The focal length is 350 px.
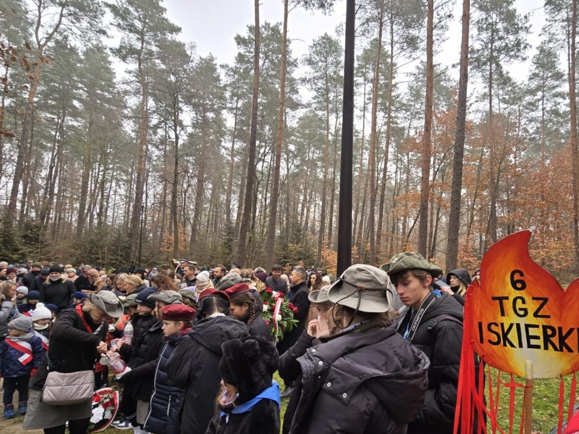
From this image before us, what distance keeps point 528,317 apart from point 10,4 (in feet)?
83.7

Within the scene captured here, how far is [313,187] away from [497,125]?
64.5 ft

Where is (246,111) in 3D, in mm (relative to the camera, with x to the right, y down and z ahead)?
(-2664, -6845, 24249)

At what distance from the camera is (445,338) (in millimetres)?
1962

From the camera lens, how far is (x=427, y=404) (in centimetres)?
189

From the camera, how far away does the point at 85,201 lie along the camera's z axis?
27697 mm

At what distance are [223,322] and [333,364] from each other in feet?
5.33

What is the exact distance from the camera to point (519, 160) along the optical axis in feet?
77.8

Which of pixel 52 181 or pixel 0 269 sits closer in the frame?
pixel 0 269

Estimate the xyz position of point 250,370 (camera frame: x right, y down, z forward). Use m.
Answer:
(-0.23, 0.94, 2.12)

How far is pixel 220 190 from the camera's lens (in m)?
36.6

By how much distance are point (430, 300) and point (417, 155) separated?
2772 cm

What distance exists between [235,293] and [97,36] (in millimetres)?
23639

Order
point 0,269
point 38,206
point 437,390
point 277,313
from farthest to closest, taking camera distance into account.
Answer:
point 38,206 > point 0,269 > point 277,313 > point 437,390

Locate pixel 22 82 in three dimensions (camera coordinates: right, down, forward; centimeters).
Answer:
(-1460, -735, 2191)

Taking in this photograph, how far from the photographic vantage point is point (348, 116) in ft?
20.3

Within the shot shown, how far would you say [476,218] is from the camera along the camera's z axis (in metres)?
27.9

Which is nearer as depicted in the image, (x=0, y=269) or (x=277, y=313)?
(x=277, y=313)

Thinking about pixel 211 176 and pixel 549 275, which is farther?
pixel 211 176

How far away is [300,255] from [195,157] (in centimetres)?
1269

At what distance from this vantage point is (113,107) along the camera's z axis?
1038 inches

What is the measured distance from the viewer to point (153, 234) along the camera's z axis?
32.0 meters

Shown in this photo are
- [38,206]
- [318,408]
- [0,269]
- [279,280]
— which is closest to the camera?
[318,408]
